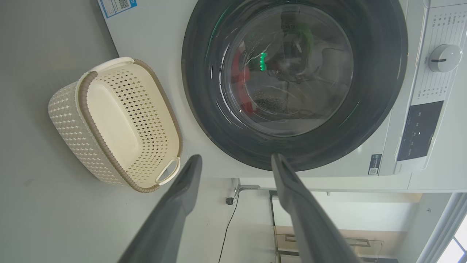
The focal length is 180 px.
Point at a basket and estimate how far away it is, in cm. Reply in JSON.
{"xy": [111, 113], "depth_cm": 43.3}
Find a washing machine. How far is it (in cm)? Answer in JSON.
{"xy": [308, 79], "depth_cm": 41.4}
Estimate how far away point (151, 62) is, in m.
0.428
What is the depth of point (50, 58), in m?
0.312
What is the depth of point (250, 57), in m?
0.426
